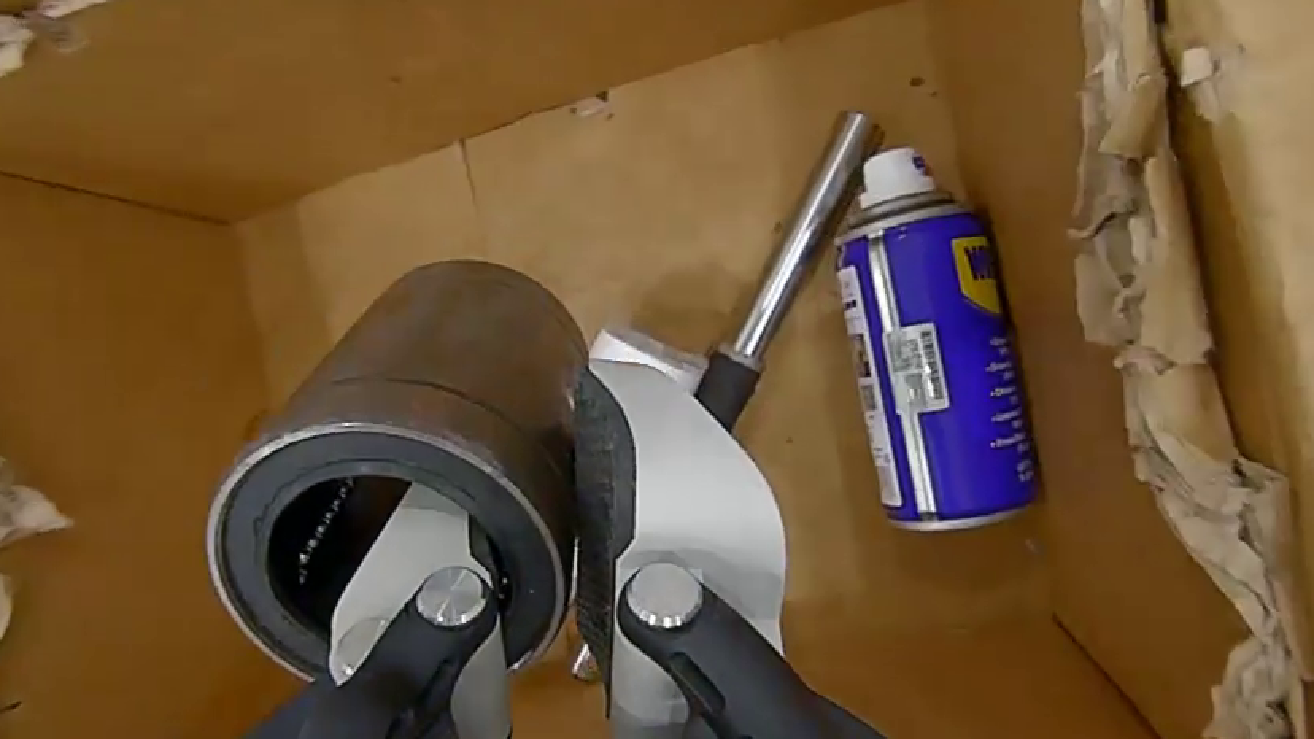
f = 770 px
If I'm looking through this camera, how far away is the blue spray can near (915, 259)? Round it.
The blue spray can near (915, 259) sits about 20 centimetres away.
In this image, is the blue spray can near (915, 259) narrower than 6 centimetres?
Yes.
